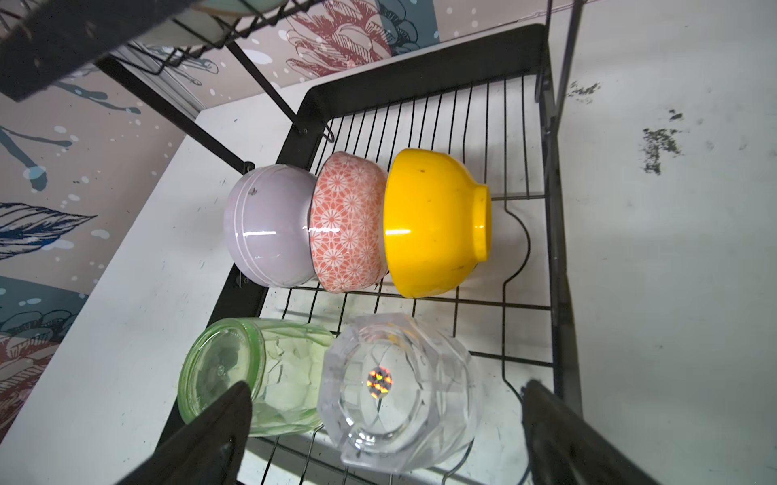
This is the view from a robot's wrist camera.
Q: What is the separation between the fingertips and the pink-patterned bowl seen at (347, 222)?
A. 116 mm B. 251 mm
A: A
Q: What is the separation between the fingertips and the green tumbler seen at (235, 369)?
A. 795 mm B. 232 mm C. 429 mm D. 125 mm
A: D
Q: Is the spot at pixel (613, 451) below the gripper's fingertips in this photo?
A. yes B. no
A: A
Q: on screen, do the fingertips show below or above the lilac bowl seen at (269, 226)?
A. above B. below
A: B
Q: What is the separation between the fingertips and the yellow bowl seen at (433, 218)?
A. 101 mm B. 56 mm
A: A
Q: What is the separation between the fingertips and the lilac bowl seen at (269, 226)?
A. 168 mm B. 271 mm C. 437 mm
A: A
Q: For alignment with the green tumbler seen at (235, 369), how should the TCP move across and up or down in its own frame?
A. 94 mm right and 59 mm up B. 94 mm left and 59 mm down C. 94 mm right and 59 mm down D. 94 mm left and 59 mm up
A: B
